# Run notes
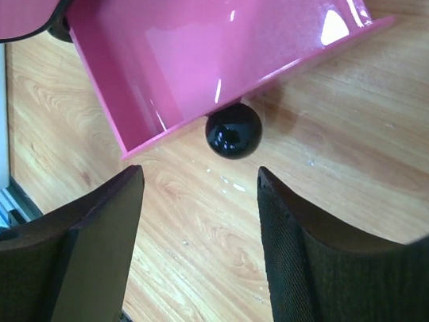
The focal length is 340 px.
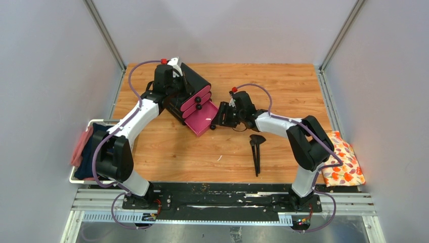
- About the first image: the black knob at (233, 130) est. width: 3 cm.
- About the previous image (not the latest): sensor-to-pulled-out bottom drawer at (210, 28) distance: 20 cm.
